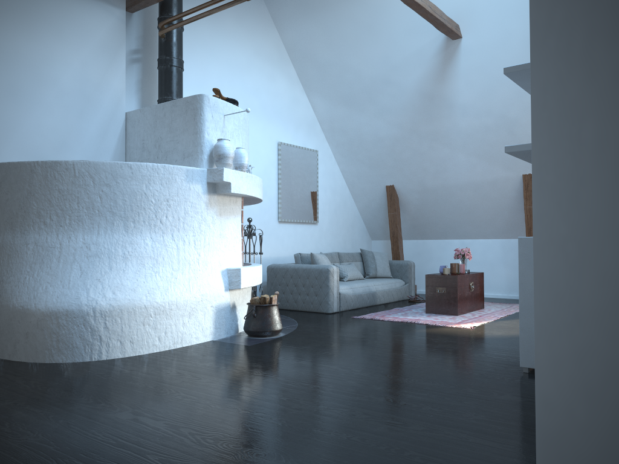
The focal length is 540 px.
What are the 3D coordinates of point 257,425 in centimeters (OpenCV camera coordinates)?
(-25, 94, 261)

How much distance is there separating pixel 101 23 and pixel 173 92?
3.17 feet

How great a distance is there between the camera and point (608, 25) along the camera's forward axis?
1370 mm

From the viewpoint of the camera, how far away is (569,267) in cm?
154

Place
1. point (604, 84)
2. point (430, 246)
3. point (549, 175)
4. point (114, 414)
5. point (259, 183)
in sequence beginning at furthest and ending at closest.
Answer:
1. point (430, 246)
2. point (259, 183)
3. point (114, 414)
4. point (549, 175)
5. point (604, 84)

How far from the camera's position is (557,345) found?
1594 mm

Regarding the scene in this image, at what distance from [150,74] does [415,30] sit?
343 centimetres

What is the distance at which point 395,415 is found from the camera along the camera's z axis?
274cm

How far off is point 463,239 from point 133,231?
603cm

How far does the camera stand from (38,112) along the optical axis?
16.4 ft

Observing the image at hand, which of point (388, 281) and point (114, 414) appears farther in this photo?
point (388, 281)

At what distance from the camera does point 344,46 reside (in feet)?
25.2

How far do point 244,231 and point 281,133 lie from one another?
5.86 ft

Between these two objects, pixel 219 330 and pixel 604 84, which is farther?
pixel 219 330

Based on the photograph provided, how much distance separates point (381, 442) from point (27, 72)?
4.56m

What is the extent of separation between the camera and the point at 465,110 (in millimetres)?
7438

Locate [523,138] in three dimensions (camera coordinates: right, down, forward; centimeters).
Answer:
(291, -128, 731)

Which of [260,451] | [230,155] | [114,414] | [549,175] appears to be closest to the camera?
[549,175]

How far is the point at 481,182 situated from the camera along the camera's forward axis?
8.10m

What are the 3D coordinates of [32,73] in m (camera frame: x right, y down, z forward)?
(-2.56, -1.47, 4.97)

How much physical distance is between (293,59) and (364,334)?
15.8ft

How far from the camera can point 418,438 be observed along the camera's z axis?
2416 mm

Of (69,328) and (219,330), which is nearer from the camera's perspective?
(69,328)
